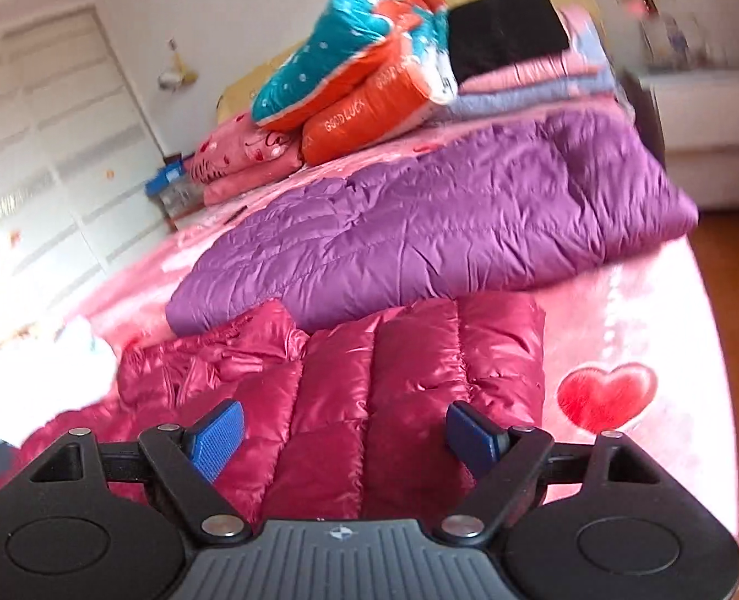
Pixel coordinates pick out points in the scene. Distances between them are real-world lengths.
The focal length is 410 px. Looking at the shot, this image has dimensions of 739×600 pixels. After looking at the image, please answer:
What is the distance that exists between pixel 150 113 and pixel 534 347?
2.92m

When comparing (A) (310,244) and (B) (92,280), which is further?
(B) (92,280)

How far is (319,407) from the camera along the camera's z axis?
0.21 metres

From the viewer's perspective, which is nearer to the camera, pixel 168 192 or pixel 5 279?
pixel 5 279

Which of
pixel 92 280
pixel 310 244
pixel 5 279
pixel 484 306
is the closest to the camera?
pixel 484 306

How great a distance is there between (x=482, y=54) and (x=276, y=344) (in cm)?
104.8

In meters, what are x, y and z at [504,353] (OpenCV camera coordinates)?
(0.069, 0.026, 0.198)

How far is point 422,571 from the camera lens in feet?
0.16

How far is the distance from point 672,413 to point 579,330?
87 millimetres

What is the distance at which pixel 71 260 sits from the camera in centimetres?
192.1

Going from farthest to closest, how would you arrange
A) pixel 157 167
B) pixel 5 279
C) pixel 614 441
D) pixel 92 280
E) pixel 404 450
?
pixel 157 167 > pixel 92 280 > pixel 5 279 > pixel 404 450 > pixel 614 441

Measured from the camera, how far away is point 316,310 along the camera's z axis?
0.34 m

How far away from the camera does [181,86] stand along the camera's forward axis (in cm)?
198.5

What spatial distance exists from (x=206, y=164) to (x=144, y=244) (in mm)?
1058

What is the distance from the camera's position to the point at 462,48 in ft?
3.27

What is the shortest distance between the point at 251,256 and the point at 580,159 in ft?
1.11

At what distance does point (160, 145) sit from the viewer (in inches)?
95.23

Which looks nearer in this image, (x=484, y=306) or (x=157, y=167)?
(x=484, y=306)

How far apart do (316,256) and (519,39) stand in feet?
3.22

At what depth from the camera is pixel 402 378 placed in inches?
8.17

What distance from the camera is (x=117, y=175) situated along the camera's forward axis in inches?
85.51

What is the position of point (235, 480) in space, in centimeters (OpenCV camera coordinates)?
(-6.7, 9.1, 18.4)

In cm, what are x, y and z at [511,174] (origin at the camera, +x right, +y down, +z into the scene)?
(12.9, -11.4, 34.2)
